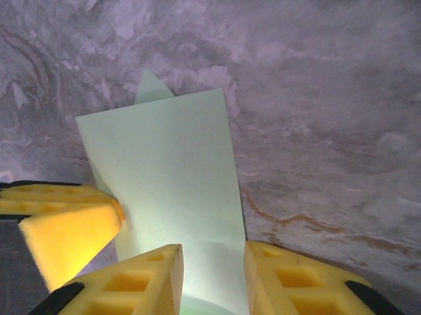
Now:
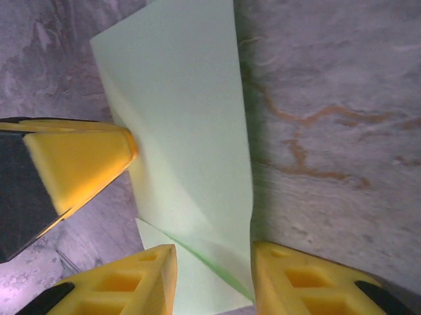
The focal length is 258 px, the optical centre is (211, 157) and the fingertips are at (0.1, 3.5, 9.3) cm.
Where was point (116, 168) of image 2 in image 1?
[105, 240]
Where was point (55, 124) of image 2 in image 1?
[41, 195]
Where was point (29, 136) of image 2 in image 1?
[26, 221]
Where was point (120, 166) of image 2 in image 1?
[108, 238]
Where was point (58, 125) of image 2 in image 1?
[44, 196]
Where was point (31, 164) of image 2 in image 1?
[25, 249]
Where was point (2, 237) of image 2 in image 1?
out of view
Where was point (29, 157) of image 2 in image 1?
[24, 243]
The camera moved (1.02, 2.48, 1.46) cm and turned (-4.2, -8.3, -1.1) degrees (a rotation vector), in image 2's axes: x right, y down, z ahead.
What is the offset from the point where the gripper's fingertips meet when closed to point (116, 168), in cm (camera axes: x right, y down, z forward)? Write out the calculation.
In image 1: (105, 240)
Lens distortion: small
Corrected for the turn = (105, 240) rotated by (4.2, 8.3, 1.1) degrees = (147, 215)
Shift in y = 215 − 168 = 47 px
Pixels from centre = 215 − 157 = 58 px
Depth = (focal length × move down − pixels from centre × move ahead) / shift = (258 × 2.48 − 58 × 1.46) / 47 = (639.84 − 84.68) / 47 = 555.16 / 47 = 11.8 cm
Right of the camera = (x − centre x) × depth / focal length = (116 − 211) × 11.8 / 258 = -4.3 cm
Down from the camera = (y − centre y) × depth / focal length = (168 − 157) × 11.8 / 258 = 0.5 cm
Offset = (right, down, depth) − fingertips = (-4.3, 0.5, 11.8) − (0.1, 3.5, 9.3) = (-4.4, -3.0, 2.5) cm
Between the fingers? no
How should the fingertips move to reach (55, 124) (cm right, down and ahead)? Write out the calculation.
In image 1: (41, 195)
Lens distortion: small
Corrected for the turn = (41, 195) rotated by (4.2, 8.3, 1.1) degrees = (91, 171)
Shift in y = 171 − 124 = 47 px
Pixels from centre = 171 − 157 = 14 px
Depth = (focal length × move down − pixels from centre × move ahead) / shift = (258 × 2.48 − 14 × 1.46) / 47 = (639.84 − 20.44) / 47 = 619.4 / 47 = 13.2 cm
Right of the camera = (x − centre x) × depth / focal length = (55 − 211) × 13.2 / 258 = -8.0 cm
Down from the camera = (y − centre y) × depth / focal length = (124 − 157) × 13.2 / 258 = -1.7 cm
Offset = (right, down, depth) − fingertips = (-8.0, -1.7, 13.2) − (0.1, 3.5, 9.3) = (-8.1, -5.2, 3.9) cm
Between the fingers? no
